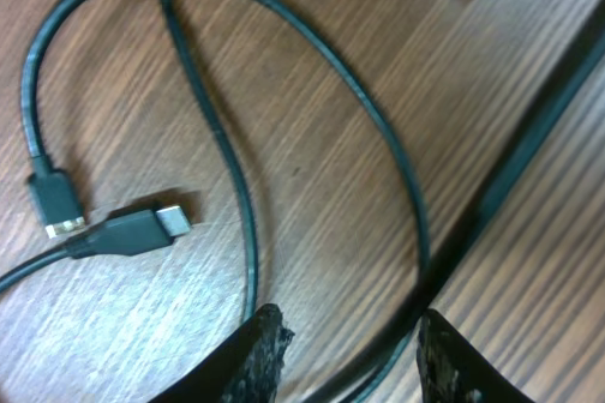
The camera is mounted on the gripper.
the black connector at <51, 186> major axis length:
3.5cm
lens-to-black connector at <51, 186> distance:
16.0cm
